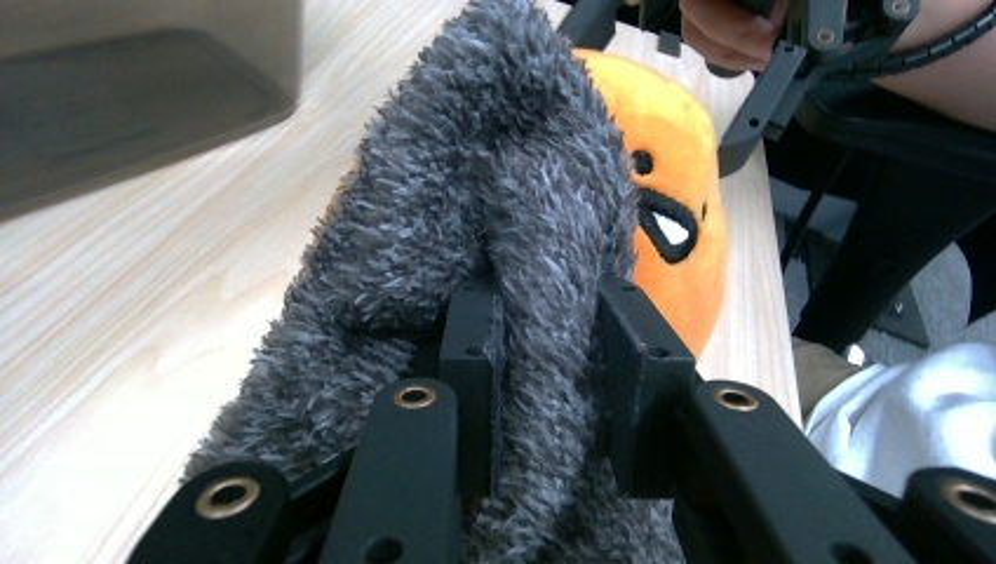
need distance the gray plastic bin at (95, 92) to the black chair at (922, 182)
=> Approximately 527 mm.
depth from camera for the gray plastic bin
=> Close to 206 mm.
